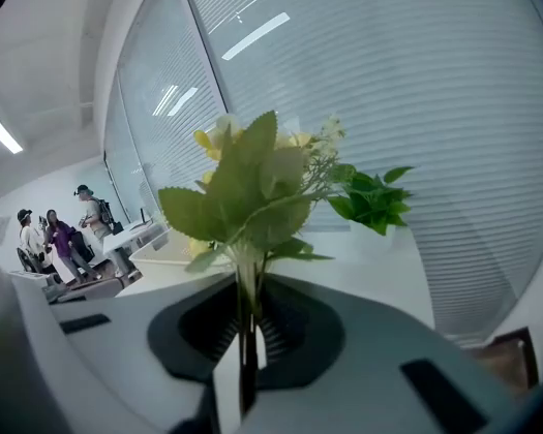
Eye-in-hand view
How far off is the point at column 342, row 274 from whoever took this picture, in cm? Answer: 31.8 cm
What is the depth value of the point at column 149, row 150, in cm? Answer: 84.3 cm
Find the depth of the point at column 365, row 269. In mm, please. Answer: 306 mm
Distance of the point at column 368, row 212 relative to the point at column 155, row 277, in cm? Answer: 50.4 cm
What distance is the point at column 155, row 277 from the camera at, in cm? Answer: 31.3 cm
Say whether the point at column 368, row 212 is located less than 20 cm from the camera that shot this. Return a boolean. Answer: false
